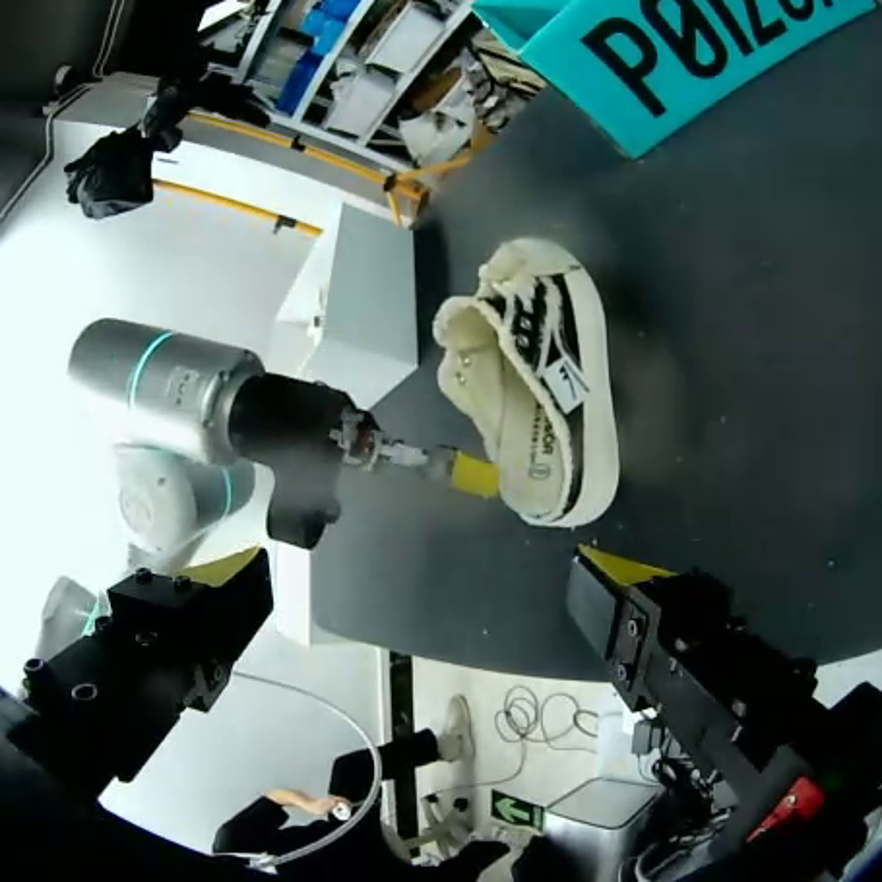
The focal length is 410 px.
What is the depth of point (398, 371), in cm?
56.8
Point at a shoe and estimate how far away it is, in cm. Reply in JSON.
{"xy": [526, 369], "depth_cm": 26.4}
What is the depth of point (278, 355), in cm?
85.1
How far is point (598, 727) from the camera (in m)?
0.812
